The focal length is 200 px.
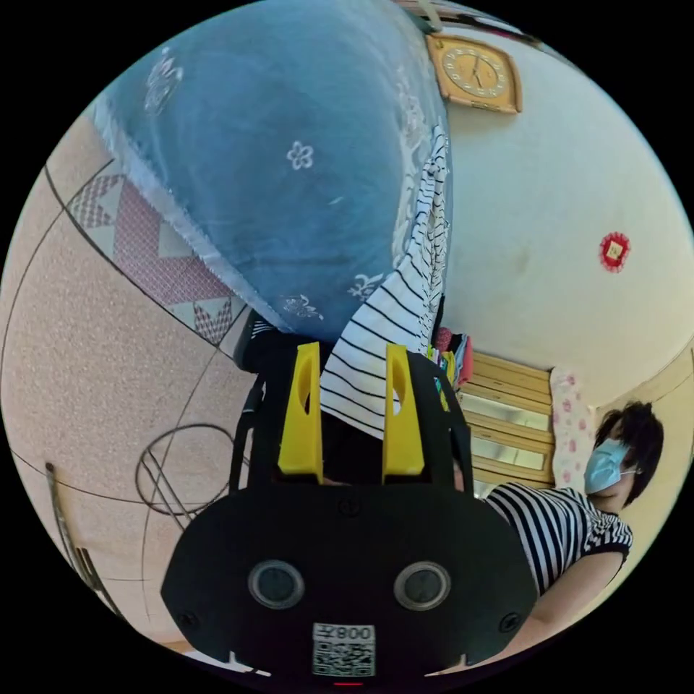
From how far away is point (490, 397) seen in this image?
1638 mm

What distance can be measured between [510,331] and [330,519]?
6.364ft

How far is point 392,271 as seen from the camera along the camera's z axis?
20.6cm

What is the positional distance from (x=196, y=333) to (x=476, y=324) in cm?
189.0

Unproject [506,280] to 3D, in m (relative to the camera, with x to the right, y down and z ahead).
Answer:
(1.026, -0.471, 1.032)

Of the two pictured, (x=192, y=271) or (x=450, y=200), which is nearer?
(x=192, y=271)

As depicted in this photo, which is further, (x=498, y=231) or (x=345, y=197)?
(x=498, y=231)

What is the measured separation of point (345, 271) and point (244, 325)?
524 millimetres

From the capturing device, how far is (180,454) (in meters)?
0.478

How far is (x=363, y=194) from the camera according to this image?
0.422ft

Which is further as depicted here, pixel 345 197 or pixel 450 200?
pixel 450 200

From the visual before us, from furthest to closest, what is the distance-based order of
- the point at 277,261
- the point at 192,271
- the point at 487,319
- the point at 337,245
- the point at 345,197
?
the point at 487,319 → the point at 192,271 → the point at 277,261 → the point at 337,245 → the point at 345,197

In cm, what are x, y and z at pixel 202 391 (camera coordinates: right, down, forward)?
(-46.6, 12.4, 53.3)

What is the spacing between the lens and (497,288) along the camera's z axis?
1129 millimetres

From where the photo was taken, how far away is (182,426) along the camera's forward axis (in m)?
0.482

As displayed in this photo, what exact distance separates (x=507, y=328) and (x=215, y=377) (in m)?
1.963

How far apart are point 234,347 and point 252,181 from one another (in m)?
0.575

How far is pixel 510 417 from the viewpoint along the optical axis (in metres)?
1.529

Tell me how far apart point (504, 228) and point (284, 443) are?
130.9 cm

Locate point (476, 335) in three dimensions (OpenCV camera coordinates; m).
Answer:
(1.194, -0.161, 1.669)

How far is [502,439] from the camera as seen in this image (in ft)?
4.896

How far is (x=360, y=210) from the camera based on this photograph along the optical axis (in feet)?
0.460

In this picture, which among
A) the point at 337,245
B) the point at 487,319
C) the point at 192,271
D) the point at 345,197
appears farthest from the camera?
the point at 487,319
